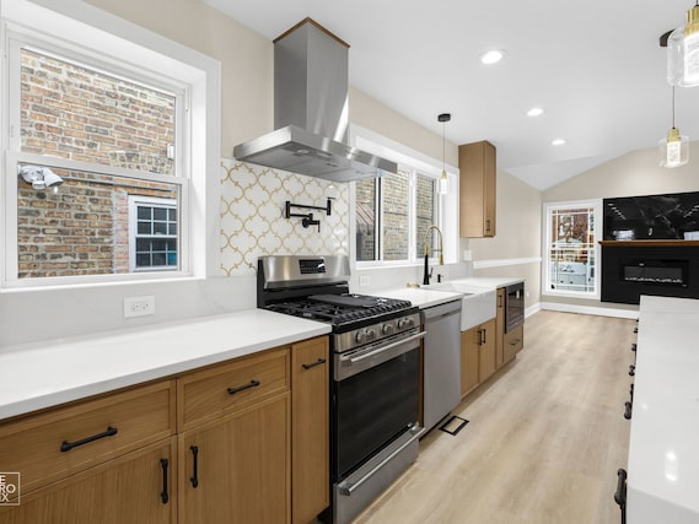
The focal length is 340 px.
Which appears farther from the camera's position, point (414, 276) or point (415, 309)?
point (414, 276)

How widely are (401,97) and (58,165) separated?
2378 millimetres

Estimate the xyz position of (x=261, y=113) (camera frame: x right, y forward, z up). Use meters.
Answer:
(-0.53, 2.05, 0.89)

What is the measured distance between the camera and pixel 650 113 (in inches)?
124

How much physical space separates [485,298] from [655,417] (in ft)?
7.79

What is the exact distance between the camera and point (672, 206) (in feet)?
18.4

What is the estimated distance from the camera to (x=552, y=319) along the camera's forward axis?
6114 mm

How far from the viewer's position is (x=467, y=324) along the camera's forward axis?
2.73 metres

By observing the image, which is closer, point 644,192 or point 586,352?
point 586,352

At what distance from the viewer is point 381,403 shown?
1.81 metres

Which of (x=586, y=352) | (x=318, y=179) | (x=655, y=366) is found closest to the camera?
(x=655, y=366)

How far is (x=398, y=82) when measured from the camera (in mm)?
2621

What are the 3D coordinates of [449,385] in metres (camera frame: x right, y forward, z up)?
(0.74, 2.47, -0.91)

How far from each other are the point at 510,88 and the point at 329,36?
1.56 metres

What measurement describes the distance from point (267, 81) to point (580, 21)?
6.04 feet

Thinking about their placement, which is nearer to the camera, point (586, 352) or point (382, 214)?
point (382, 214)

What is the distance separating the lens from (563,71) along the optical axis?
2425 mm

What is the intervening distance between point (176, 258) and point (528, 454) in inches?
97.3

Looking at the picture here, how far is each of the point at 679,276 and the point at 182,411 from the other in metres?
7.67

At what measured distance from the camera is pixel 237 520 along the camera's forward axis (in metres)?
1.27

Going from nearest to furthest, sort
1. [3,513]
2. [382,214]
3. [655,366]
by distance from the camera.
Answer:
1. [3,513]
2. [655,366]
3. [382,214]

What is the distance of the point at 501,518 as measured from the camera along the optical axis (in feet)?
5.43

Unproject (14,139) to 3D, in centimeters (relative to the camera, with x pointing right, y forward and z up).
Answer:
(-135, 141, 49)
